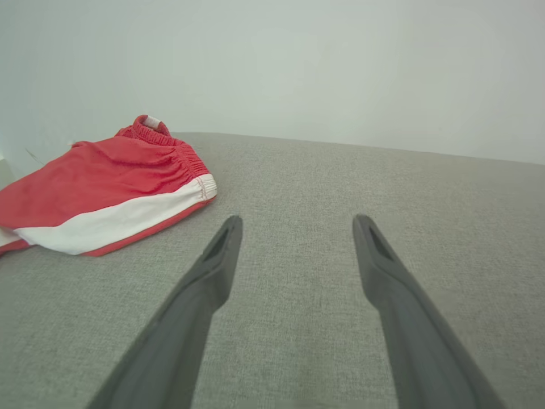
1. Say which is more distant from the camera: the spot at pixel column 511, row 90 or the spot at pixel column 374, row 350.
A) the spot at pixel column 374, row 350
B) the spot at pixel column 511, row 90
B)
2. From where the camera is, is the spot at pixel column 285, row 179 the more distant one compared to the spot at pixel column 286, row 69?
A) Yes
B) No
B)
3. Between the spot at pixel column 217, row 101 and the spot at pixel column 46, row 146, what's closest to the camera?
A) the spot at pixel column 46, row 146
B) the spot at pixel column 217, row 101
B)
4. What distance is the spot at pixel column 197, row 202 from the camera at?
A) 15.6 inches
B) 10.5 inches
B)
